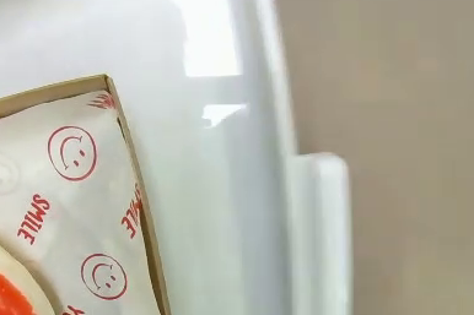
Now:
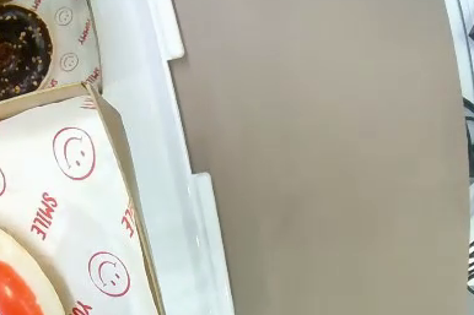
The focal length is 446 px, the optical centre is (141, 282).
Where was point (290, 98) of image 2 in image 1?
[467, 14]
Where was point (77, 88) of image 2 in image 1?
moved
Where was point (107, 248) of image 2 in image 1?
moved
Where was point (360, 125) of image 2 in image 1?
out of view
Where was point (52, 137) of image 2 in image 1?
moved
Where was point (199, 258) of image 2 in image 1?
out of view
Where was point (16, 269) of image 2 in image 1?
moved
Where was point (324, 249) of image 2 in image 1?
out of view
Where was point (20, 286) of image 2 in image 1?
moved
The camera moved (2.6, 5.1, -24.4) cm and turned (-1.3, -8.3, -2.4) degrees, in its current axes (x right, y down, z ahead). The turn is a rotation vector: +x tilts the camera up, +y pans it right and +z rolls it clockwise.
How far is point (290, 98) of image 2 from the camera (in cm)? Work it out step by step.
Same point in image 1: (467, 14)
Lens distortion: too large to triangulate
Depth by eye ≈ 34.0 cm
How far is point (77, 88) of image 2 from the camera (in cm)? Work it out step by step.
Same point in image 1: it moved, so can't triangulate
Depth by eye ≈ 13.1 cm
